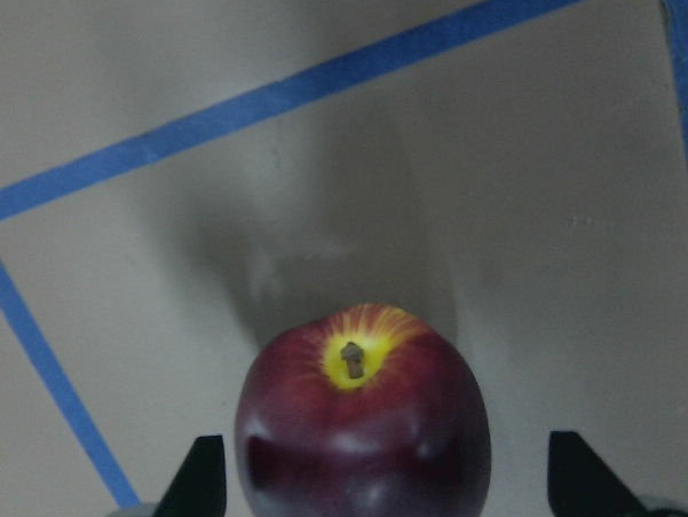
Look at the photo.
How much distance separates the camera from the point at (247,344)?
approx. 194 millimetres
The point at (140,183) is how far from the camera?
approx. 175 millimetres
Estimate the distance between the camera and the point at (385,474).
approx. 138 millimetres
